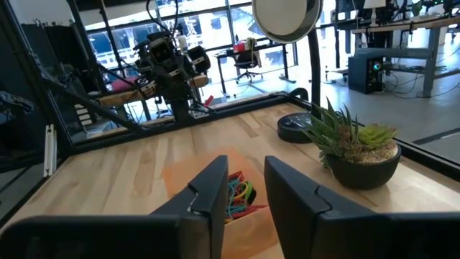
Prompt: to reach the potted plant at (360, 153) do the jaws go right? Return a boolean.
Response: True

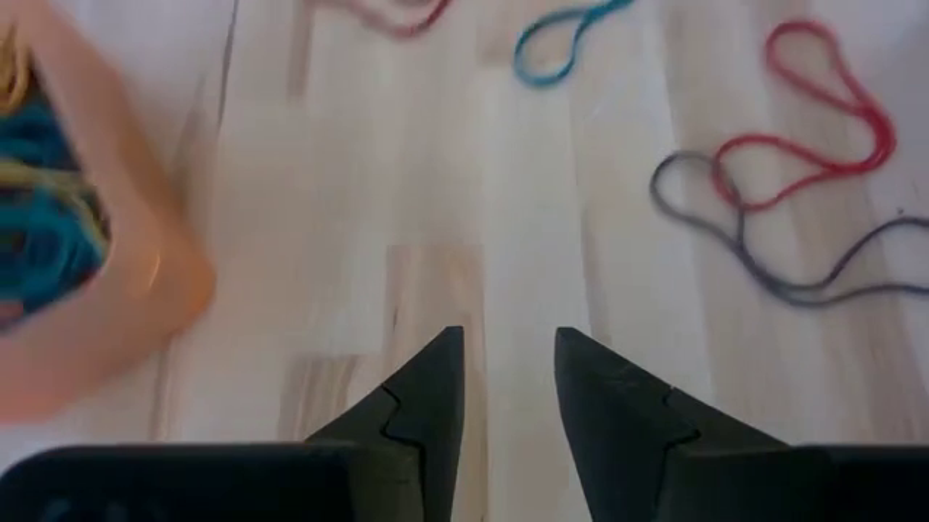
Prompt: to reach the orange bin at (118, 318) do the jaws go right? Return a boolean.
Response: False

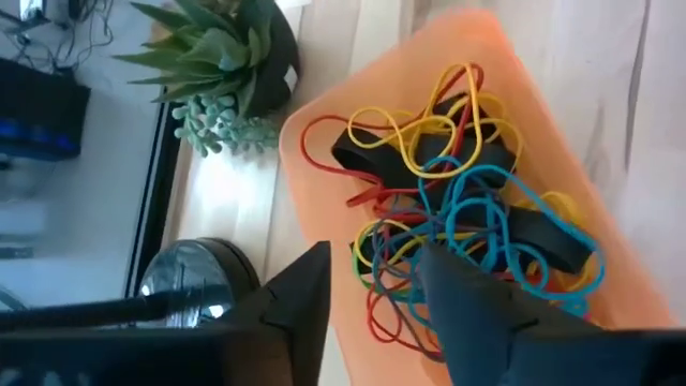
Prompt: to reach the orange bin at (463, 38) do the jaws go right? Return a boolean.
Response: True

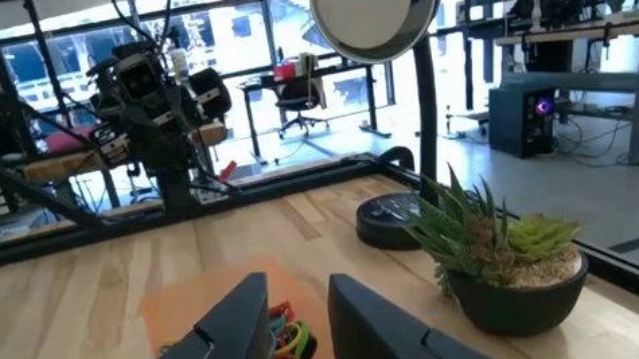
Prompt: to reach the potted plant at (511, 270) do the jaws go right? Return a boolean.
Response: True

